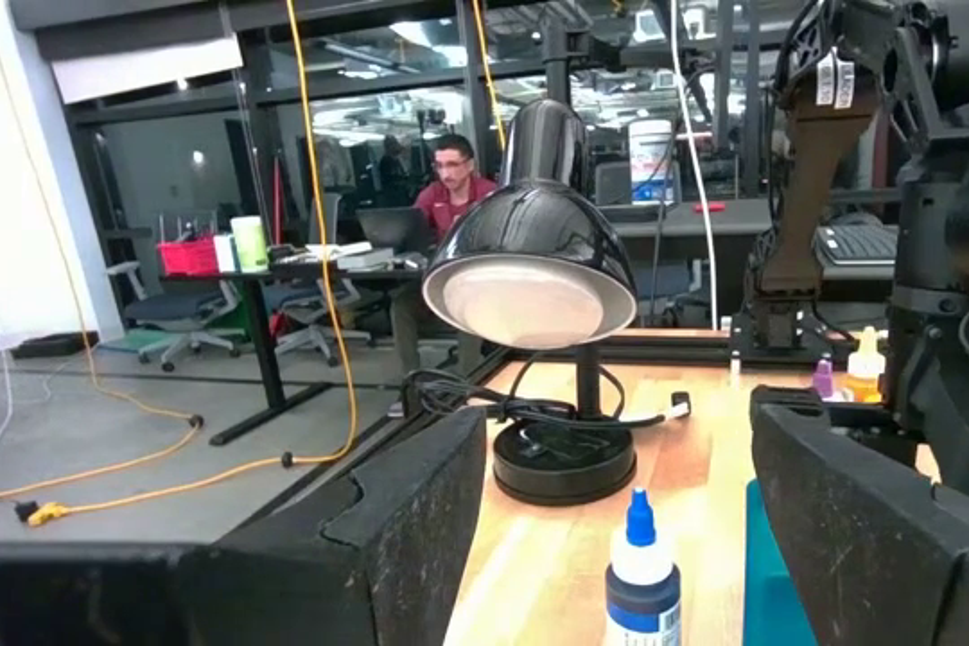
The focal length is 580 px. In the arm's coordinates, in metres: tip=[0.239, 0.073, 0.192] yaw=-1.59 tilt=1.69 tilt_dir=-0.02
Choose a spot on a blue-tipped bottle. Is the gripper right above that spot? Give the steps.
Blue-tipped bottle: pixel (643, 573)
Where the gripper would land: below the image
Gap right in the image ≈ 0.015 m
Gap up in the image ≈ 0.123 m
Image right, in the arm's axes = (cos(yaw), sin(yaw)) = (cos(-1.59), sin(-1.59)) = (-0.019, -1.000)
Image up, in the arm's axes = (-sin(yaw), cos(yaw)) = (1.000, -0.019)
Move = gap right · image right + gap up · image up = 0.015 · (-0.019, -1.000) + 0.123 · (1.000, -0.019) = (0.123, -0.017) m
Goal = tip + move = (0.239, 0.073) + (0.123, -0.017) = (0.362, 0.056) m
Distance to move = √(0.123² + (-0.017)²) = 0.124 m
Lined up (within 0.02 m)? 0.124 ≥ 0.02, so no
